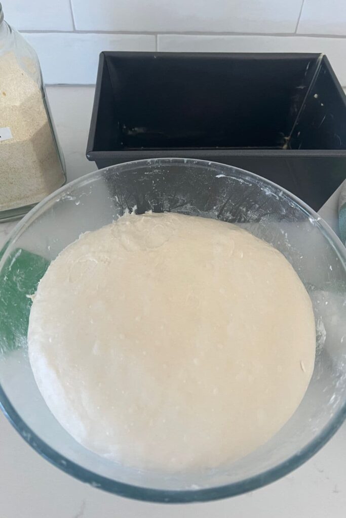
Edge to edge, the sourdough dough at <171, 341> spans 200 mm.
